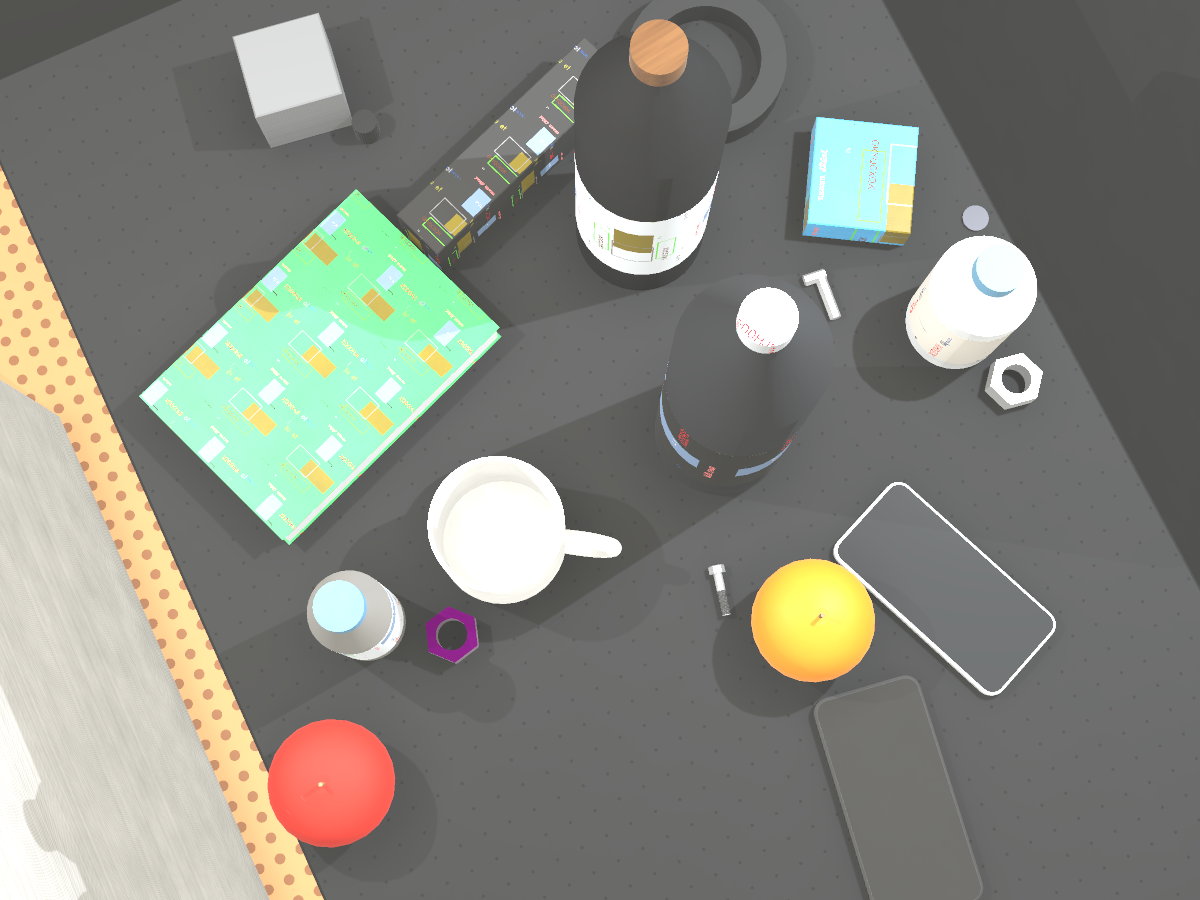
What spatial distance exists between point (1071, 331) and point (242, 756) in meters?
1.013

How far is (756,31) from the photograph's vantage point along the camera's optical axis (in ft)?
3.857

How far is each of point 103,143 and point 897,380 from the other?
57.2 cm

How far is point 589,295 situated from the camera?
116.7 centimetres

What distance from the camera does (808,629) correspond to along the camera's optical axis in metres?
1.059

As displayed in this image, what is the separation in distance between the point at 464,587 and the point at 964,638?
331mm

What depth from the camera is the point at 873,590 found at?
112.7 centimetres

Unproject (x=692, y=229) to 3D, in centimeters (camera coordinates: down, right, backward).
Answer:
(-13.8, 5.8, -106.8)

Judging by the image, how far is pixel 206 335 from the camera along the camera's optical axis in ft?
3.716

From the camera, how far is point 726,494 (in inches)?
45.06

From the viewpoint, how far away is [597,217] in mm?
1045

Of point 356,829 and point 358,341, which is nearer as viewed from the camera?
point 356,829

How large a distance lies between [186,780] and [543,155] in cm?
91.0

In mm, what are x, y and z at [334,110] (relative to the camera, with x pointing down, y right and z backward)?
(-229, -179, -1152)

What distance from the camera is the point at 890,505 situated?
44.74 inches

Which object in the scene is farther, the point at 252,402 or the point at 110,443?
the point at 110,443

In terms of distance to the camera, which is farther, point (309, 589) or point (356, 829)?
point (309, 589)
